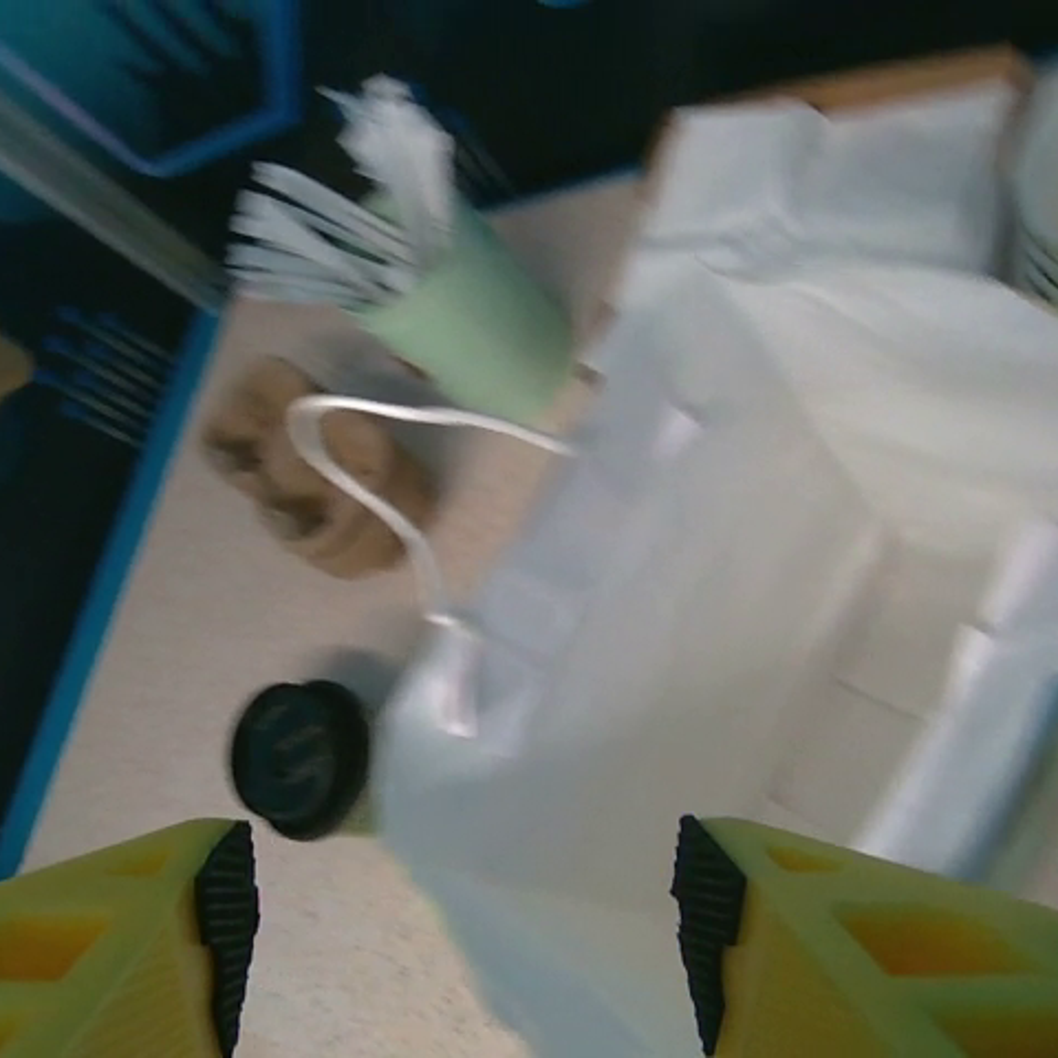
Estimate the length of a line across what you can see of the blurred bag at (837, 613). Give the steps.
Physical size ≈ 14.2 cm
Endpoints: (557, 473), (1054, 722)
Size in pixels = sqrt((1054 - 557)^2 + (722 - 473)^2) = 556 px
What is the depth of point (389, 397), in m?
0.74
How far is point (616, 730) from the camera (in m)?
0.33
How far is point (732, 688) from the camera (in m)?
0.39
